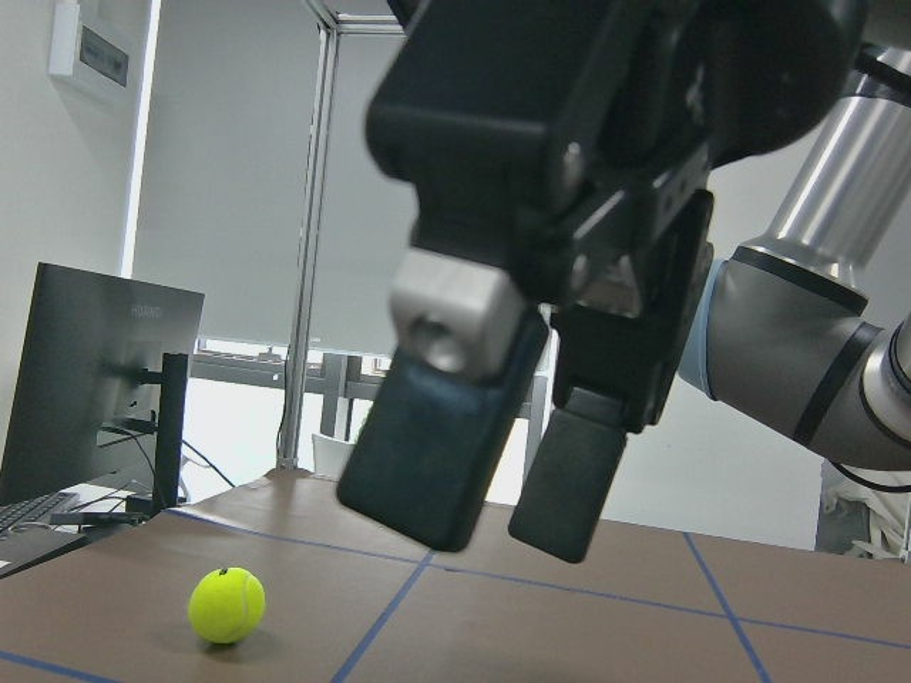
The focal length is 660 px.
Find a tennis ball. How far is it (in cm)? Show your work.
Location: (225, 608)
Opposite edges: (201, 579), (251, 630)
Span in pixels = √((251 − 201)² + (630 − 579)²) = 71 px
True span ≈ 6.6 cm
Depth = focal length × true span / span in pixels = 660 × 6.6 / 71 = 61.4 cm
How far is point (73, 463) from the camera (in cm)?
95.2
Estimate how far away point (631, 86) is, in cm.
11.6
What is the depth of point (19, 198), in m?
2.085
